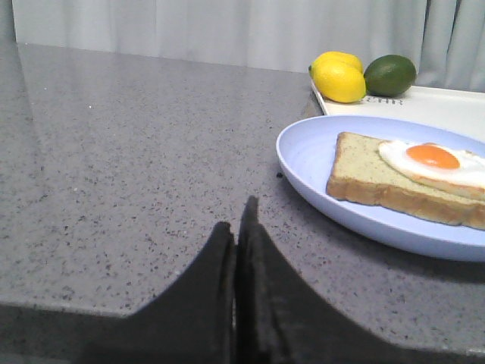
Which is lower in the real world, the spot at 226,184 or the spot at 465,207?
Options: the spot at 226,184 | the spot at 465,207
the spot at 226,184
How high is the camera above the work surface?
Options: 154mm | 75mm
154mm
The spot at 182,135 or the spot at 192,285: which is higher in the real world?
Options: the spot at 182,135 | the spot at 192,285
the spot at 192,285
